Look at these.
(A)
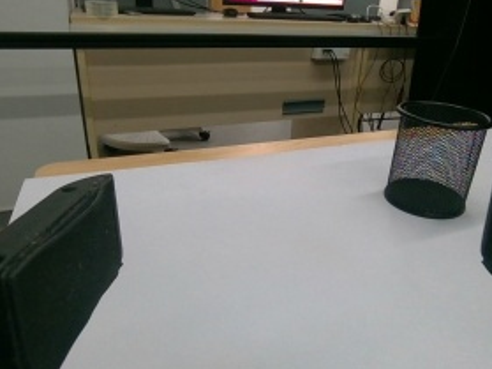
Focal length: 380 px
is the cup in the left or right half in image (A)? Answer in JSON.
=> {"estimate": "right"}
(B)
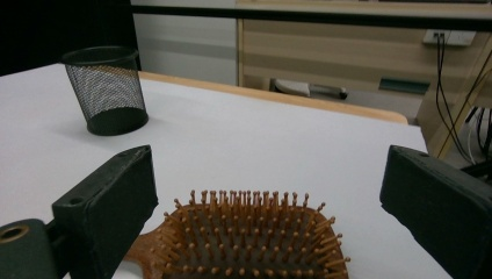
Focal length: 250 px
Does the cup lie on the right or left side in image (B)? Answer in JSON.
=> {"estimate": "left"}
